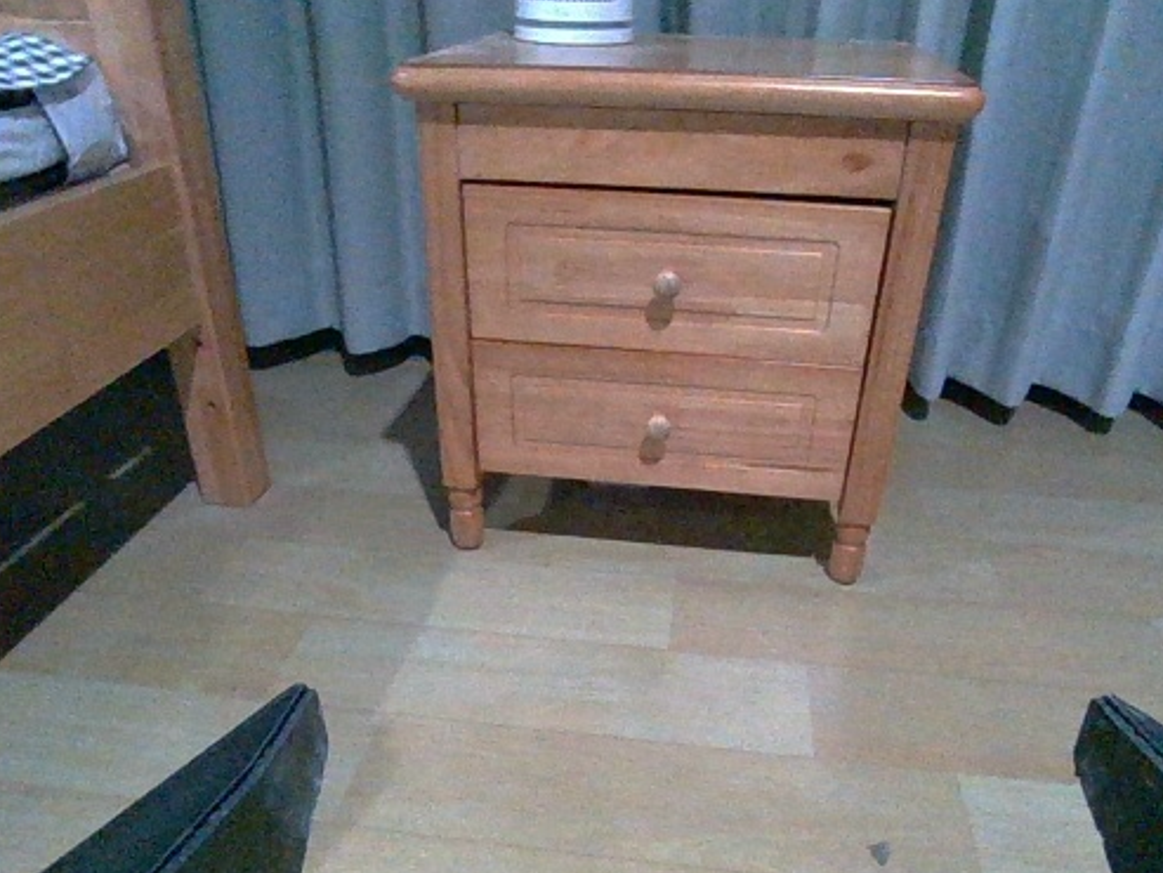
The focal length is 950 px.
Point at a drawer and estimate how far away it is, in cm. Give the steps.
Pixel: (694, 274)
Opposite edges: (468, 260), (875, 287)
Apparent size = sqrt((875 - 468)^2 + (287 - 260)^2) = 408 px
Actual size: about 36.1 cm
Depth = focal length * actual size / apparent size = 950 * 36.1 / 408 = 84.1 cm
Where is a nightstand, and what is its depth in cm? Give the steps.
Pixel: (685, 227)
Opposite edges: (432, 298), (918, 314)
Apparent size = sqrt((918 - 432)^2 + (314 - 298)^2) = 486 px
Actual size: about 42.9 cm
Depth = focal length * actual size / apparent size = 950 * 42.9 / 486 = 83.9 cm
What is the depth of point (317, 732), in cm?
10.0
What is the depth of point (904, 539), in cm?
107.2
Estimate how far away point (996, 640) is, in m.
0.920
